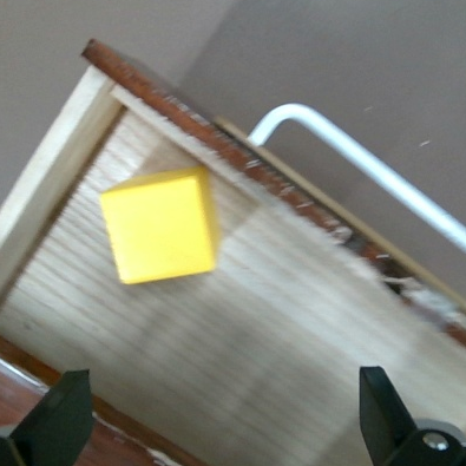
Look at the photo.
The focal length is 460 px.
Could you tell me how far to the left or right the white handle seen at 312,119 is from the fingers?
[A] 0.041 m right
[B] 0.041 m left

[A]

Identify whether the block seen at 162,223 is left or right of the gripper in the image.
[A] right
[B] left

[B]

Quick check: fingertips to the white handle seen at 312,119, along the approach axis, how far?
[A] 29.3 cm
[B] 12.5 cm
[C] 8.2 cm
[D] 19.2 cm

[C]

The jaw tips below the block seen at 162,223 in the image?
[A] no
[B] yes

[B]

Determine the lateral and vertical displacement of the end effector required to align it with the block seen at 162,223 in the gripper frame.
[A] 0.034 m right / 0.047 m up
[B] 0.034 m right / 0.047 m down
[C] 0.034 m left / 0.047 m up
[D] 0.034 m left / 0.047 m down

[C]

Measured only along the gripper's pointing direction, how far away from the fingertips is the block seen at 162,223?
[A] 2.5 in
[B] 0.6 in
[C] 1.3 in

[A]

